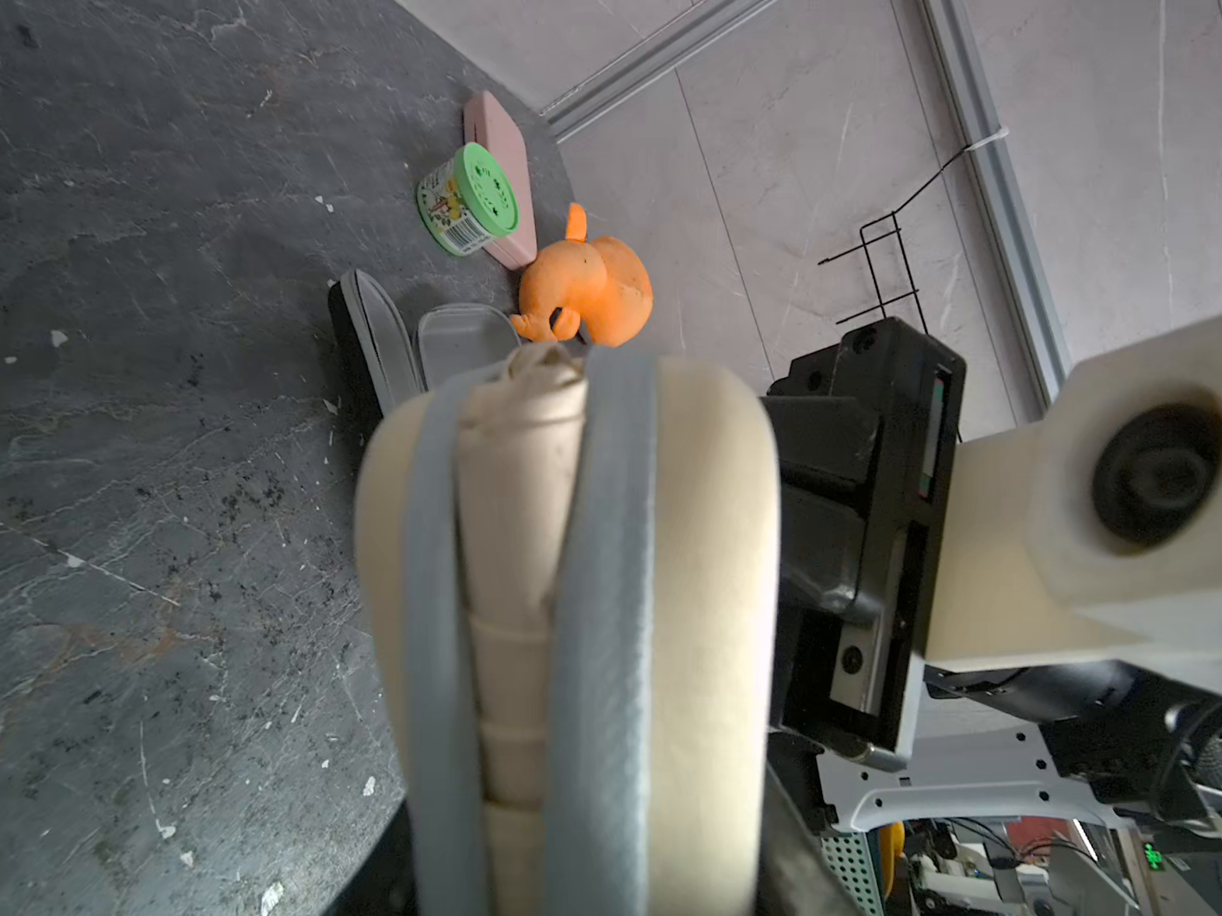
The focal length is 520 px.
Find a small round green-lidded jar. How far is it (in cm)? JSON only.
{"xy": [463, 196], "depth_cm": 39.4}
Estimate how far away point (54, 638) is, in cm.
17.2
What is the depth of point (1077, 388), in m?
0.085
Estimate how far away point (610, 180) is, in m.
0.788
